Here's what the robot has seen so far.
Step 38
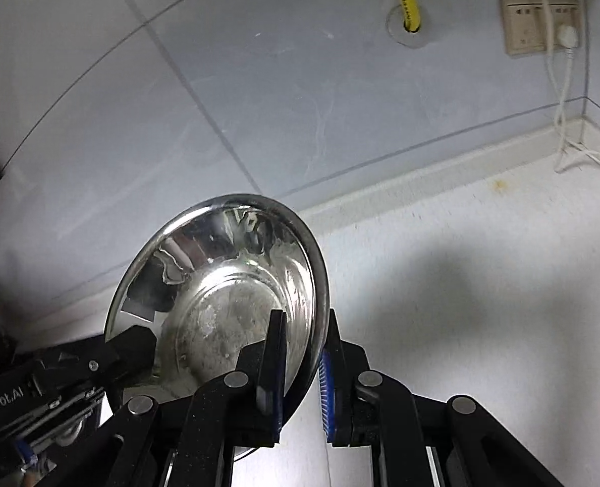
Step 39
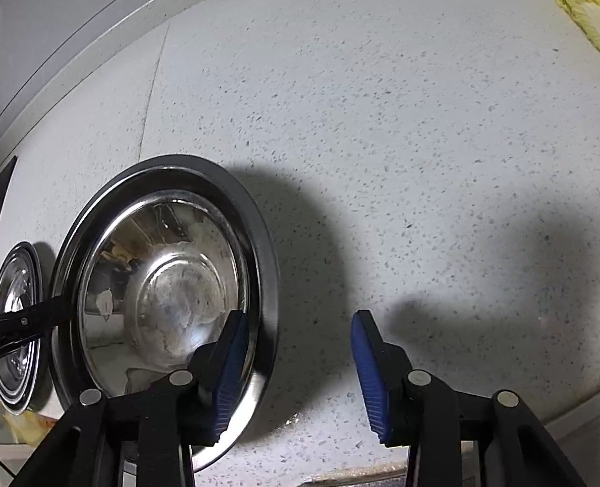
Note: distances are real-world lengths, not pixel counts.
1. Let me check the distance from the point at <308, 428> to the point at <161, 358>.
3.9 inches
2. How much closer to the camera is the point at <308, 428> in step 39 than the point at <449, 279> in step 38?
8.2 inches
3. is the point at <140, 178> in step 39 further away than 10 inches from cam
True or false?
false
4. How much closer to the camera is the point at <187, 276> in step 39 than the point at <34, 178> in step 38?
7.4 inches
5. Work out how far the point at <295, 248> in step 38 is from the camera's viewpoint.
5.1 inches
